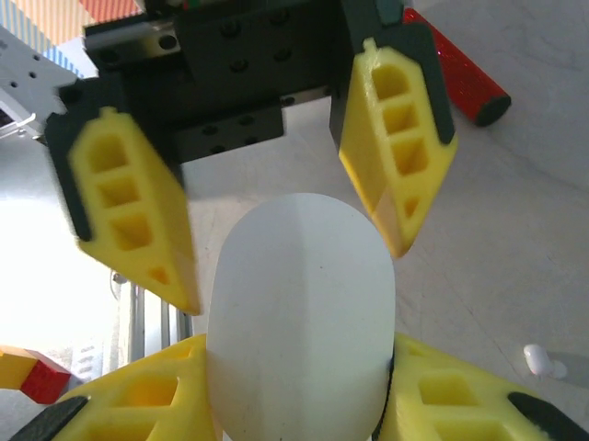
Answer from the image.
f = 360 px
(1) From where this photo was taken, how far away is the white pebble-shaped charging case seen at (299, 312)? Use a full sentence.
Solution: The camera is separated from the white pebble-shaped charging case seen at (299, 312) by 2.9 in.
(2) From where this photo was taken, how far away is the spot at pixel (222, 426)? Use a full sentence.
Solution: The camera is separated from the spot at pixel (222, 426) by 2.6 in.
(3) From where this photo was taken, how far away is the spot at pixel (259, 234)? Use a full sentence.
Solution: The camera is separated from the spot at pixel (259, 234) by 3.1 in.
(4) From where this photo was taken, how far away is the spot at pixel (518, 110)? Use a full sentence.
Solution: The camera is separated from the spot at pixel (518, 110) by 14.9 in.
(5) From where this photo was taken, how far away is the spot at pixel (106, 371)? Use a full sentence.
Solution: The camera is separated from the spot at pixel (106, 371) by 14.5 in.
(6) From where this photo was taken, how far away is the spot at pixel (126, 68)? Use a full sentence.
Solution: The camera is separated from the spot at pixel (126, 68) by 4.7 in.
